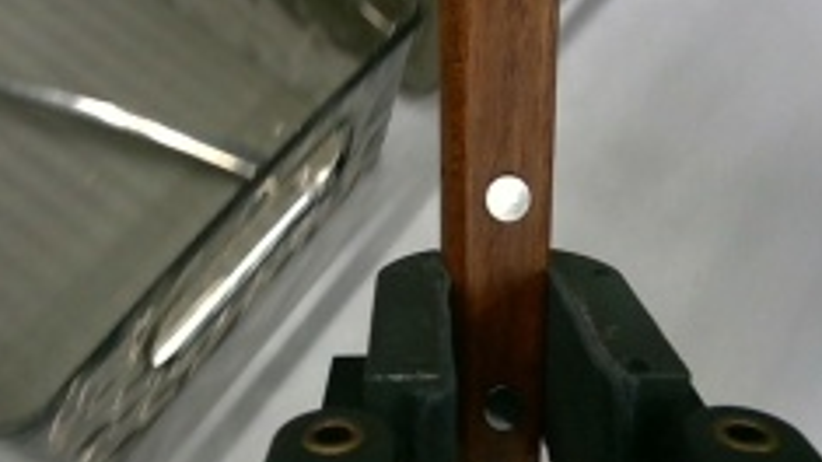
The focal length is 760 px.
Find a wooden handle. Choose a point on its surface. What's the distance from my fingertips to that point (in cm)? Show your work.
Where the fingertips would meet: at (494, 313), depth ~ 11.4 cm
Wooden handle: at (508, 274), depth ~ 8.9 cm
Ahead = object depth - fingertip depth = 8.9 - 11.4 = -2.5 cm
Right of the fingertips ~ 0.0 cm
Down from the fingertips ~ -0.6 cm
Total distance = sqrt(ahead**2 + right**2 + down**2) = sqrt((-2.5)**2 + 0.0**2 + (-0.6)**2) = 2.6 cm
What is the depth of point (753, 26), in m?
0.345
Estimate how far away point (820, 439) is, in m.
0.264
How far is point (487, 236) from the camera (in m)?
0.088
